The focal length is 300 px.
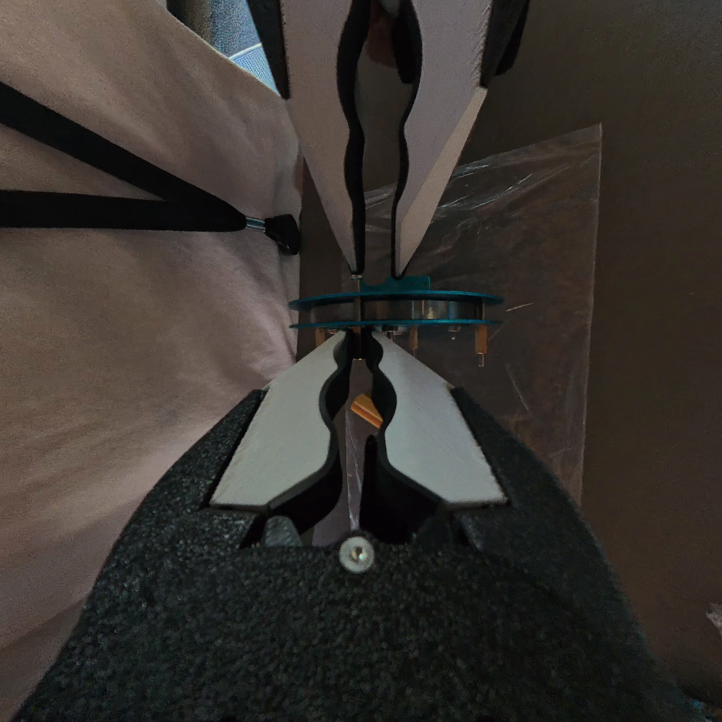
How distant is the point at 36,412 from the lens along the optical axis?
0.146m

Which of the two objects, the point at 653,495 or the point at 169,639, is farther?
the point at 653,495

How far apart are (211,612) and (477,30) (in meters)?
0.149

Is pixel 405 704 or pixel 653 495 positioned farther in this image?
pixel 653 495

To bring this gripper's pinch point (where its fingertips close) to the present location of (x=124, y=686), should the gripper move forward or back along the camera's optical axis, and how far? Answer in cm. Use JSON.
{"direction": "back", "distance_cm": 11.4}

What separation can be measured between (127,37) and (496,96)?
0.695 ft

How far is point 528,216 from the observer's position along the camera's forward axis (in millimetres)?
196

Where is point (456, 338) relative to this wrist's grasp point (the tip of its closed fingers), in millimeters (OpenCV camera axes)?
(71, -1, 71)

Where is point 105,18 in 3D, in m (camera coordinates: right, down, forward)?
(-0.125, -0.168, 0.148)

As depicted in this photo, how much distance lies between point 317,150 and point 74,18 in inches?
5.69

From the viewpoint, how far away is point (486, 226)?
20.7 centimetres

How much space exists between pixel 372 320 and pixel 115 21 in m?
0.200

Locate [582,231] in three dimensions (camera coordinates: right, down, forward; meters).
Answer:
(0.135, -0.079, 0.184)

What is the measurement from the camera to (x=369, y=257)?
0.812 feet

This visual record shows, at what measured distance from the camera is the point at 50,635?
0.153m

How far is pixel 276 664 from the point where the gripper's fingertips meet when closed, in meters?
0.125

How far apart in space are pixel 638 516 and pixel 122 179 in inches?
13.92

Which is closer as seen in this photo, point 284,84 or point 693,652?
point 284,84

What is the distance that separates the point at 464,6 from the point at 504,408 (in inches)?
7.81

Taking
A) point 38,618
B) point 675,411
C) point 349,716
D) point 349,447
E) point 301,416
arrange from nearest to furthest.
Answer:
point 349,716
point 301,416
point 38,618
point 675,411
point 349,447

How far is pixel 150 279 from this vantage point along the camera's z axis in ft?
0.618

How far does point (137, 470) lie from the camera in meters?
0.182

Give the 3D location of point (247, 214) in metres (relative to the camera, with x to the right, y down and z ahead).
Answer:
(-0.087, -0.113, 0.234)

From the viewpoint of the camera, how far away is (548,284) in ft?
0.638

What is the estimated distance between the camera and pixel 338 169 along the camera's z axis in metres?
0.111

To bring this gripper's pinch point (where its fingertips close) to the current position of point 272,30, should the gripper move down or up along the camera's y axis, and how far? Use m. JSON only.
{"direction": "up", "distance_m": 0.091}

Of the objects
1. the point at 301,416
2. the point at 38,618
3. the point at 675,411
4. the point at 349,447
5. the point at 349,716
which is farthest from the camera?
the point at 349,447
